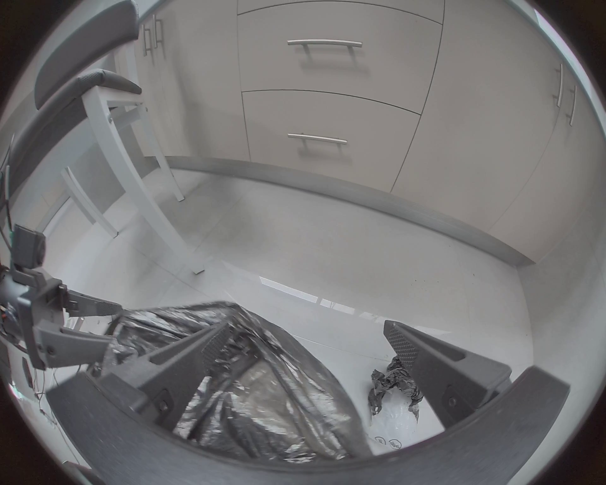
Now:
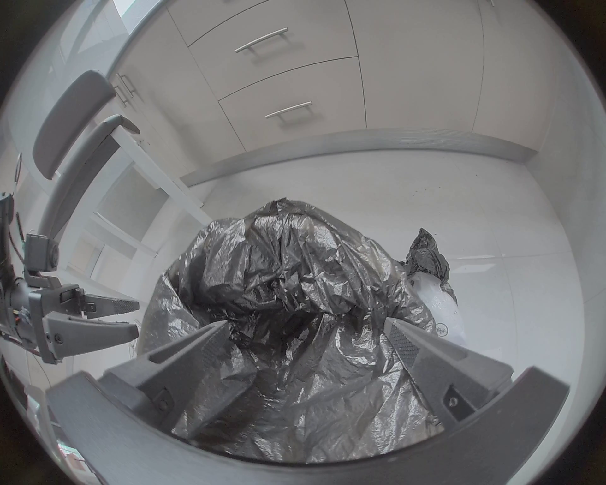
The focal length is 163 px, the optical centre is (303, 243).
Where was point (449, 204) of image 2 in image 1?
[441, 304]
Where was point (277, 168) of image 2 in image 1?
[278, 192]
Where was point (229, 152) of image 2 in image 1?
[232, 154]
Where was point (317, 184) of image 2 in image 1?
[315, 233]
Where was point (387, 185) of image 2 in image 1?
[388, 264]
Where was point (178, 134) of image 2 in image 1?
[185, 110]
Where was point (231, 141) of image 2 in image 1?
[238, 143]
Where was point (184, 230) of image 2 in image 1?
[153, 220]
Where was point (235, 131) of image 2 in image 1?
[247, 134]
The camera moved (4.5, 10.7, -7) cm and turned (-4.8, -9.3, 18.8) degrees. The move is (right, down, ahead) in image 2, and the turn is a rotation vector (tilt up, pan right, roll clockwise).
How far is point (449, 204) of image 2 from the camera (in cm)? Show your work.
Same point in image 1: (441, 304)
Lens distortion: too large to triangulate
Estimated depth ~ 34.6 cm
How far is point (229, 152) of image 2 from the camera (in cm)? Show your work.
Same point in image 1: (232, 154)
Lens distortion: too large to triangulate
Estimated depth ~ 59.1 cm
